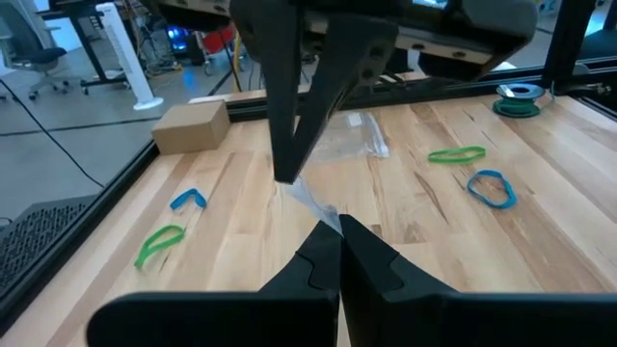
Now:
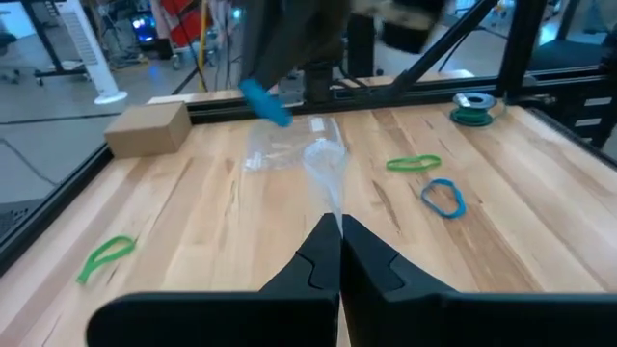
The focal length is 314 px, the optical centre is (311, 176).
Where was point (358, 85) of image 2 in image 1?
[395, 80]
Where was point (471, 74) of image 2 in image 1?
[513, 66]
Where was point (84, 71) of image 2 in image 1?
[124, 80]
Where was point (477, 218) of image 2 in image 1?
[530, 208]
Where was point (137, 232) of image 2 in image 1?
[185, 222]
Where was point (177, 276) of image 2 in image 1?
[226, 263]
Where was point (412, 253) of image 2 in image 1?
[460, 243]
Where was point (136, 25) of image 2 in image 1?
[170, 35]
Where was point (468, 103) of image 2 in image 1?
[512, 94]
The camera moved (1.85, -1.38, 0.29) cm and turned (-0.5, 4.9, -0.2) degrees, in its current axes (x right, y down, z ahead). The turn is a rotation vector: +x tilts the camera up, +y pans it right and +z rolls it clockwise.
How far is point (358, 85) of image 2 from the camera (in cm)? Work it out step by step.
In image 1: (395, 80)
Lens distortion: small
Without the rotation = (395, 80) rotated by (0.5, -4.9, 0.2) degrees = (367, 79)
Parallax in x = 367 − 358 = 9 px, too small to triangulate
Estimated depth ≈ 64.3 cm
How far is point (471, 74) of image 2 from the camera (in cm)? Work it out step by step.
In image 1: (513, 66)
Lens distortion: small
Without the rotation = (513, 66) rotated by (0.5, -4.9, 0.2) degrees = (478, 69)
Parallax in x = 478 − 471 = 7 px, too small to triangulate
Estimated depth ≈ 65.9 cm
